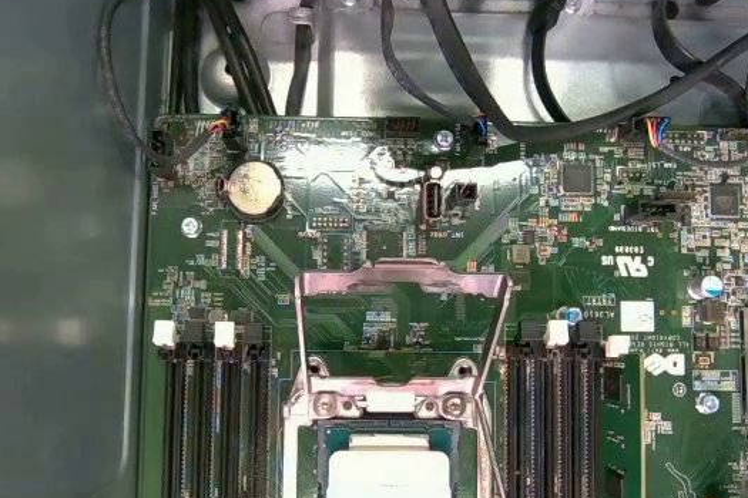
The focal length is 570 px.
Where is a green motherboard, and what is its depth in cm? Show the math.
Pixel: (630, 255)
Opposite edges: (143, 369), (744, 381)
Size in pixels = √((744 - 143)² + (381 - 369)²) = 601 px
Actual size ≈ 22.5 cm
Depth = focal length × actual size / size in pixels = 570 × 22.5 / 601 = 21.3 cm
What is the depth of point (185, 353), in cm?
19.8
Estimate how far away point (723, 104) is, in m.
0.233
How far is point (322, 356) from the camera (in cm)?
20.9
